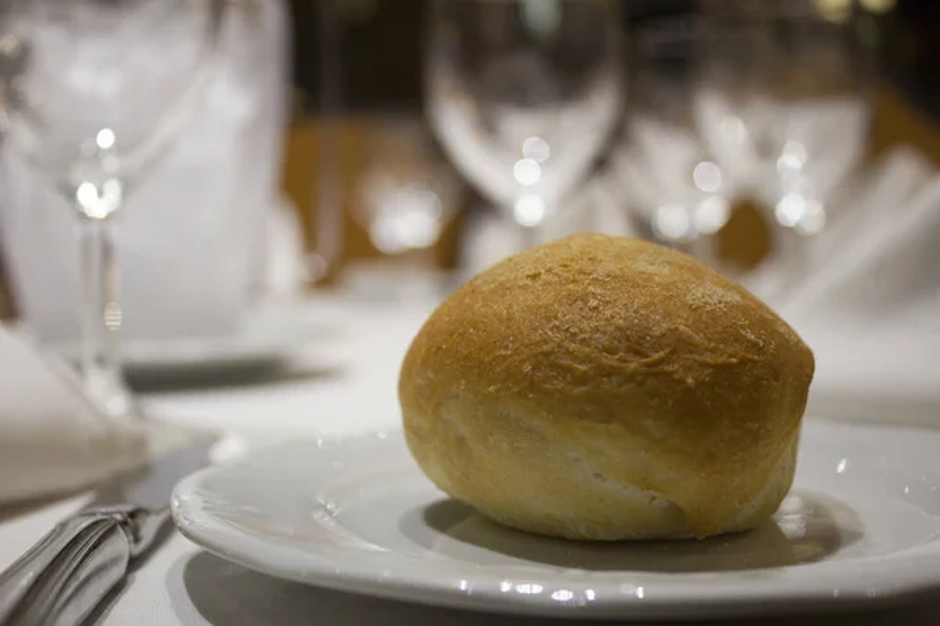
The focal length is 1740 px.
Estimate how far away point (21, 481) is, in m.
0.494
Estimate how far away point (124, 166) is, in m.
0.603
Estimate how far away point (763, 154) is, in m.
0.886
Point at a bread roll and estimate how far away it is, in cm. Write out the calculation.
Location: (607, 395)
Opposite edges: (400, 379), (801, 410)
Span in pixels = √((801 - 400)² + (410 - 379)²) = 402 px
True span ≈ 10.2 cm
Depth = focal length · true span / span in pixels = 1740 · 10.2 / 402 = 44.1 cm
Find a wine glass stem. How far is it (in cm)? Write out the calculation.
Location: (101, 318)
Opposite edges: (94, 218), (107, 413)
Span in pixels = √((107 - 94)² + (413 - 218)²) = 195 px
True span ≈ 6.9 cm
Depth = focal length · true span / span in pixels = 1740 · 6.9 / 195 = 61.6 cm
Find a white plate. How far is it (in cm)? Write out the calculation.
Location: (216, 351)
Opposite edges: (54, 351), (323, 332)
Span in pixels = √((323 - 54)² + (351 - 332)²) = 270 px
True span ≈ 10.9 cm
Depth = focal length · true span / span in pixels = 1740 · 10.9 / 270 = 70.2 cm
